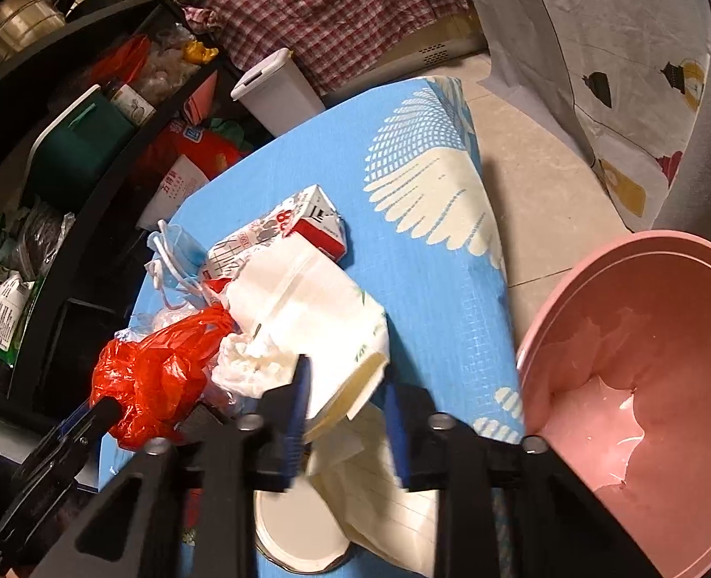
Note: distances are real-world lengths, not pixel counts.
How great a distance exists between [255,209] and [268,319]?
0.197 meters

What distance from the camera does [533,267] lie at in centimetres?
46.3

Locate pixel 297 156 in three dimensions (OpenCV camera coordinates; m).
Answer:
(-0.067, -0.154, 0.338)

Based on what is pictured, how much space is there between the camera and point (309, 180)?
11.64 inches

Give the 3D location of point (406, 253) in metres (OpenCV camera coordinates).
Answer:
(0.032, -0.022, 0.193)

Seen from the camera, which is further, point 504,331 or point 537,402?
point 537,402

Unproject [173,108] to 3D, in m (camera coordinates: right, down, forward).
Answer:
(-0.439, -0.442, 0.571)

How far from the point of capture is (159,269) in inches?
7.11

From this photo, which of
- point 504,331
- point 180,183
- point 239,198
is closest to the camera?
point 504,331

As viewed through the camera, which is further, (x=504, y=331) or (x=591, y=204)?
(x=591, y=204)

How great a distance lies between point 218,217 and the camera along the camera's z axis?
365mm

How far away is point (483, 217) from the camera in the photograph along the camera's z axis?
0.181 meters

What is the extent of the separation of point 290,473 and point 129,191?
0.760 m

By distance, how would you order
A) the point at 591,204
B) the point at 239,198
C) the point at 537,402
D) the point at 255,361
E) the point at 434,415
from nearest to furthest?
1. the point at 434,415
2. the point at 255,361
3. the point at 537,402
4. the point at 239,198
5. the point at 591,204

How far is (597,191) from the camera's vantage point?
44.4cm

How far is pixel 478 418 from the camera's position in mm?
125

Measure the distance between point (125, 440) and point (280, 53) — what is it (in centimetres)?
103.7

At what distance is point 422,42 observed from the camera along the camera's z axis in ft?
2.791

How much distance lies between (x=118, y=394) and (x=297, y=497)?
13.5 centimetres

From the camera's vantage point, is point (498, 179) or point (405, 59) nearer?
point (498, 179)

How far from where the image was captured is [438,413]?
0.086 meters

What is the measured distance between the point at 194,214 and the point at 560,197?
0.643m

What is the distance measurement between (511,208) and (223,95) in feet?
3.230
